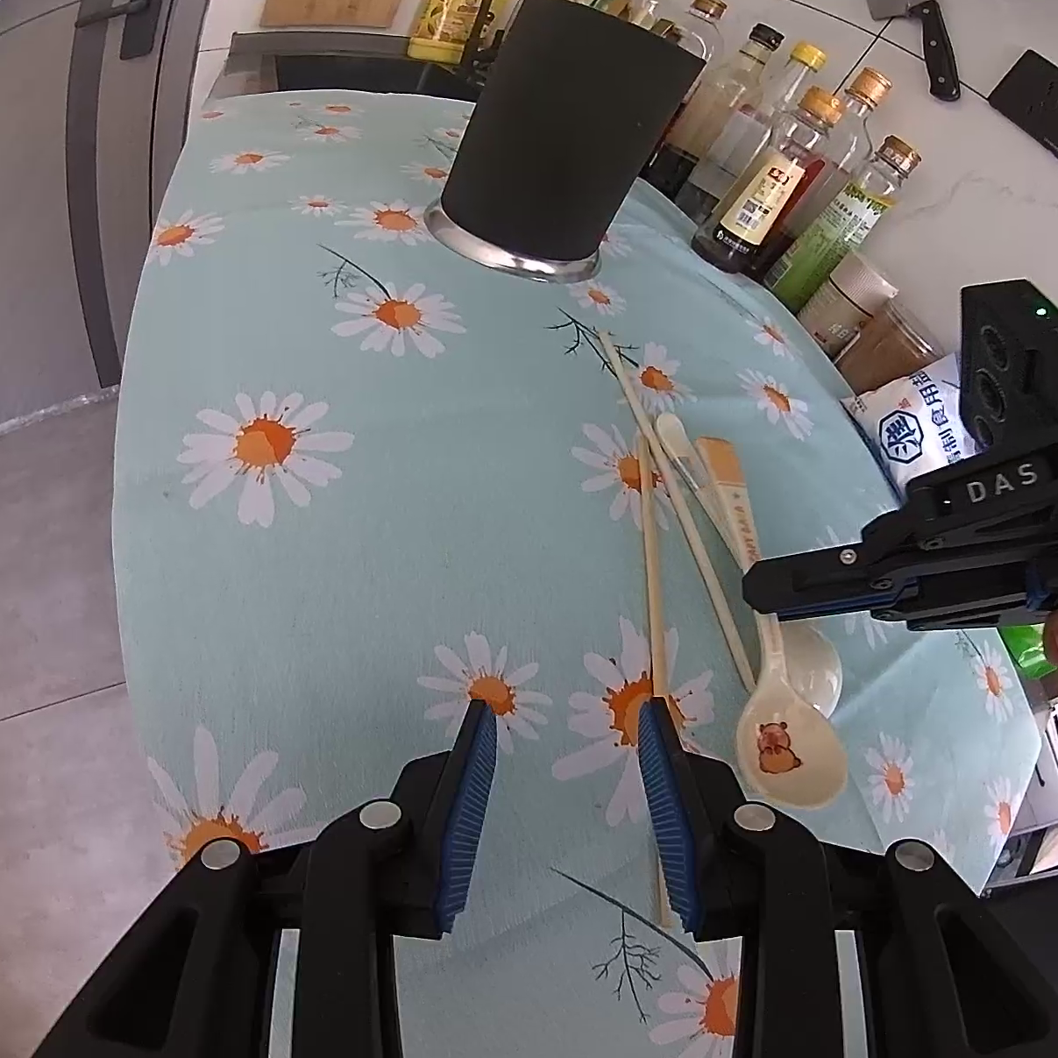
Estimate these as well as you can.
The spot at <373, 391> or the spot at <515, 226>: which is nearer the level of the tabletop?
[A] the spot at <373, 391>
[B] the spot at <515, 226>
[A] the spot at <373, 391>
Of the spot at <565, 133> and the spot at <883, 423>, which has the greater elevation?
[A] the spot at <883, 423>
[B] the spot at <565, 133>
[B] the spot at <565, 133>
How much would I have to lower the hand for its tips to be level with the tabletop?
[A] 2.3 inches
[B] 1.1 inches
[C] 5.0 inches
[B] 1.1 inches
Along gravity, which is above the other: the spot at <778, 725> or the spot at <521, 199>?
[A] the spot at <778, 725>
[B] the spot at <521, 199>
[B] the spot at <521, 199>
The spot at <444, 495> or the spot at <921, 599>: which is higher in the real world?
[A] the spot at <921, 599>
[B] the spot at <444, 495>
[A] the spot at <921, 599>
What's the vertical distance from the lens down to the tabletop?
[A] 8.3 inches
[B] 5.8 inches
[B] 5.8 inches
